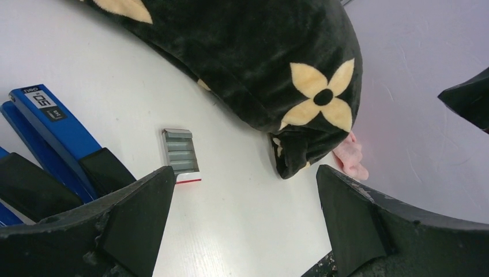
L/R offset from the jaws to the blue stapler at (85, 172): Left 12.6cm.
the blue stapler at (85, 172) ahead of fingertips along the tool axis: 2.4cm.
